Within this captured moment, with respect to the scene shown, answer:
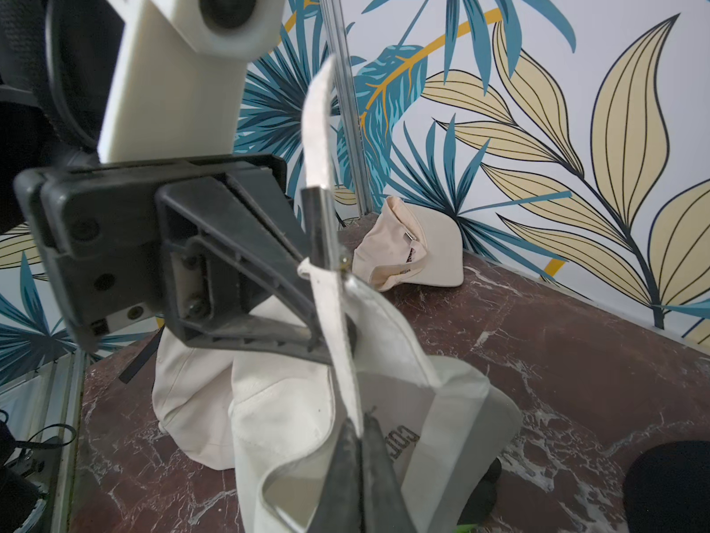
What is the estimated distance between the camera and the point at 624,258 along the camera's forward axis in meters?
0.431

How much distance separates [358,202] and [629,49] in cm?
63.4

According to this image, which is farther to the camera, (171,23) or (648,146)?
(648,146)

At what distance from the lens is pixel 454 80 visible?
0.523 metres

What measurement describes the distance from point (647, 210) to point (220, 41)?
0.517 m

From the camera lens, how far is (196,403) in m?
0.388

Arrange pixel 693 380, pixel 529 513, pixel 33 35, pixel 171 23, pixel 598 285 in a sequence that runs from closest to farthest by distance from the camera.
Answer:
pixel 171 23 → pixel 33 35 → pixel 529 513 → pixel 693 380 → pixel 598 285

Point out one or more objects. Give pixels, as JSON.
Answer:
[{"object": "strap", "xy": [321, 139]}, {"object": "buckle bar", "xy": [319, 221]}]

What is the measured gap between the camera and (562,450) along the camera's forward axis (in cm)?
32.1

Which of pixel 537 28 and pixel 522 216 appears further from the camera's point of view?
pixel 522 216

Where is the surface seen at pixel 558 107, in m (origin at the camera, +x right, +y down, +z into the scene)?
(0.288, -0.210, 0.419)

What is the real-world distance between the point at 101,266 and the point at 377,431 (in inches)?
4.22

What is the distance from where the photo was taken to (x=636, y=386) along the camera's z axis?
0.357 meters

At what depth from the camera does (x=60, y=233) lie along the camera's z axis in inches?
3.49

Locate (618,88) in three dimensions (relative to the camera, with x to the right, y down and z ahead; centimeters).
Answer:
(32.3, -20.3, 36.1)

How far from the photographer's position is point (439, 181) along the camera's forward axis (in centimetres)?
64.4

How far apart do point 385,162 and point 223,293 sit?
70.1 centimetres

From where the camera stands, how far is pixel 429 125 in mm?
606
